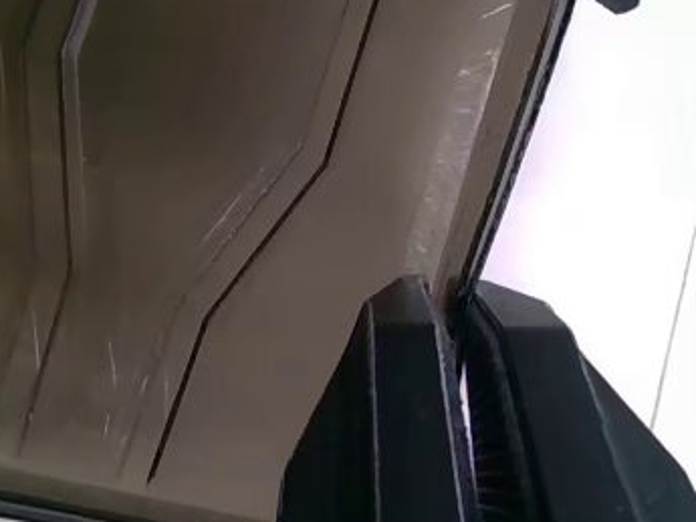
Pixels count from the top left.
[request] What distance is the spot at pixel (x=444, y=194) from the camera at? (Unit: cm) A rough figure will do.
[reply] 11
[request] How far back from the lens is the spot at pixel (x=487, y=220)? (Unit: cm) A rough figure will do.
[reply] 11
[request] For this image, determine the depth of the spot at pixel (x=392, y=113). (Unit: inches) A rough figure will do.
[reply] 4
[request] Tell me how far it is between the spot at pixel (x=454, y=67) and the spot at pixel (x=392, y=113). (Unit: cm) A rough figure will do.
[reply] 1
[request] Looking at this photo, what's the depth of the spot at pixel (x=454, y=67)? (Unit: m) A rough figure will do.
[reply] 0.11
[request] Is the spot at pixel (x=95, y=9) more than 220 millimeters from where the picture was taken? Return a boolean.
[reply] false
